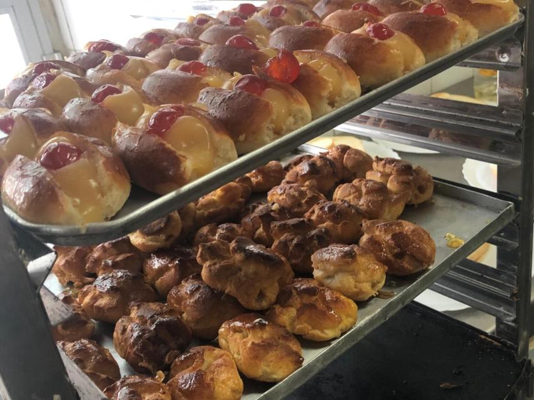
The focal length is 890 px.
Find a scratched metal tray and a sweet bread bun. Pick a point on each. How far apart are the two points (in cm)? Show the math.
Scratched metal tray: pixel (274, 150), depth ≈ 71.4 cm
Sweet bread bun: pixel (172, 147), depth ≈ 69.1 cm
Difference across the image ≈ 8.0 cm
Depth difference = 71.4 − 69.1 = 2.3 cm
Total distance = √(difference across the image² + depth difference²) = √(8.0² + 2.3²) = 8.3 cm
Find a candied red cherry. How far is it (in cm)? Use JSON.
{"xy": [59, 155], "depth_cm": 65.7}
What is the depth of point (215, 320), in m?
0.810
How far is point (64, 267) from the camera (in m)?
0.914
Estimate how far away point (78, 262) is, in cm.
91.6
